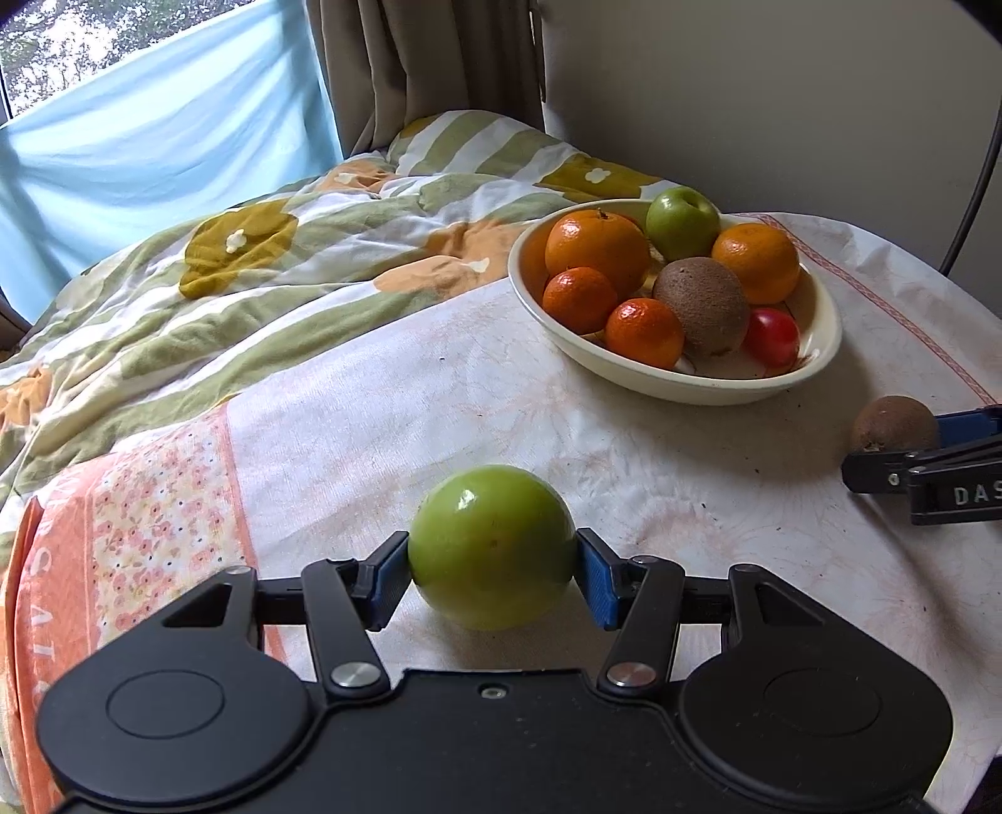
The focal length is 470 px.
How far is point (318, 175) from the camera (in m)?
1.06
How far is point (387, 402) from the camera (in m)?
0.24
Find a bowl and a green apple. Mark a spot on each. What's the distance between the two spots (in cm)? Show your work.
Bowl: pixel (812, 306), depth ≈ 23.0 cm
Green apple: pixel (492, 549), depth ≈ 11.6 cm
Difference in the image plane ≈ 22.4 cm
Depth difference = 23.0 − 11.6 = 11.4 cm
Straight-line distance = √(difference in the image plane² + depth difference²) = √(22.4² + 11.4²) = 25.1 cm
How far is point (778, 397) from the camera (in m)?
0.22
